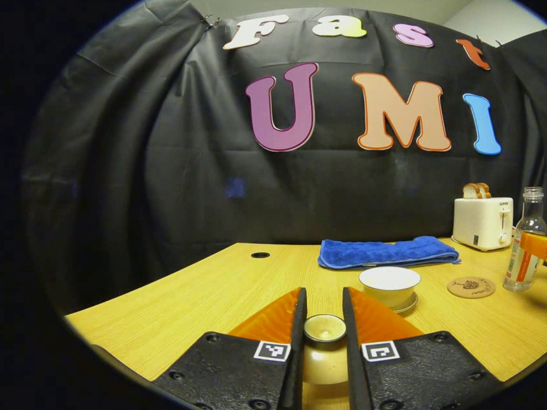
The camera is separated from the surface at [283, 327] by 9 centimetres.
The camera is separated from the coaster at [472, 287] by 20 centimetres.
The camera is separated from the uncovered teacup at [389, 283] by 22 centimetres.
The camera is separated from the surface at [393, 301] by 21 centimetres.
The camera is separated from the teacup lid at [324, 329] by 9 centimetres.
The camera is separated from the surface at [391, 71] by 48 centimetres.
